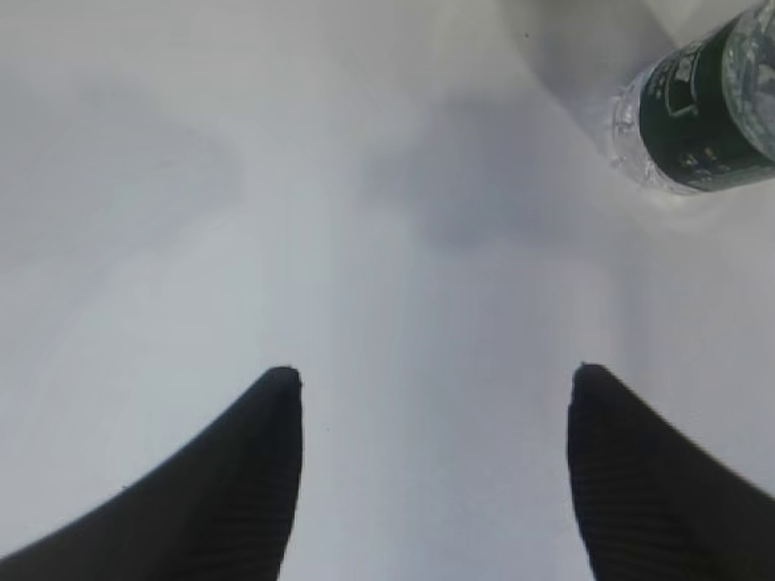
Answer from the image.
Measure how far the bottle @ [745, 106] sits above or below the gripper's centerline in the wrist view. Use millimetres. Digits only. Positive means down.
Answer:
-40
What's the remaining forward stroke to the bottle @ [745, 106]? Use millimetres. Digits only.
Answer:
95
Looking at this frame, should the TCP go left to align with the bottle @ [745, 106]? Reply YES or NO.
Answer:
NO
